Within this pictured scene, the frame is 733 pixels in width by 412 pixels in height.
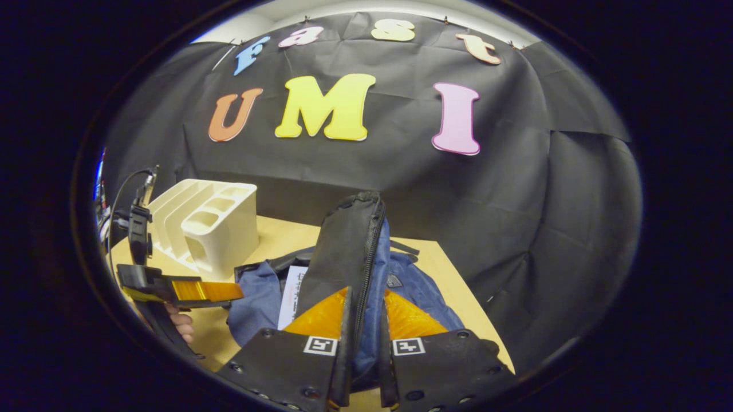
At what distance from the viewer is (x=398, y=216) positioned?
66.1 cm

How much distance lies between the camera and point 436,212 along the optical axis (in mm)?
639

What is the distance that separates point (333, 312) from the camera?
98 millimetres

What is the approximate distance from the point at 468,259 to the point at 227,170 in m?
1.148

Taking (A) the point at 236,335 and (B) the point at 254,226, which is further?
(B) the point at 254,226

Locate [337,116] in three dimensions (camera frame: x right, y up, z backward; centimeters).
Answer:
(-9.7, 42.6, -56.0)

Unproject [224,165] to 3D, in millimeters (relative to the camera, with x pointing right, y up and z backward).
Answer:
(-645, 301, -650)

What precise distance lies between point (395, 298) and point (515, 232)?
0.791 meters

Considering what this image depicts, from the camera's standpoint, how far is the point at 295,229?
26.25 inches

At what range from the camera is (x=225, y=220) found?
31.3 centimetres

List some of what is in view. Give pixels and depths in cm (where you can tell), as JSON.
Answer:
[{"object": "book", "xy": [292, 289]}, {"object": "bookshelf", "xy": [205, 222], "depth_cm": 32.0}]

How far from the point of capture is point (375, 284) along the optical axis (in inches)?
4.86

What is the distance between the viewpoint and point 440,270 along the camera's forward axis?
0.510 metres

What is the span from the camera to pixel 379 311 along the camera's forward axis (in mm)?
102

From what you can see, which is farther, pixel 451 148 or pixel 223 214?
pixel 451 148

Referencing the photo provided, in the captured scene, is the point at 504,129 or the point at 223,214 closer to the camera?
the point at 223,214

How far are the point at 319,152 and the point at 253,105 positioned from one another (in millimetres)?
453

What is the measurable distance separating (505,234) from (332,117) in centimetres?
85.2
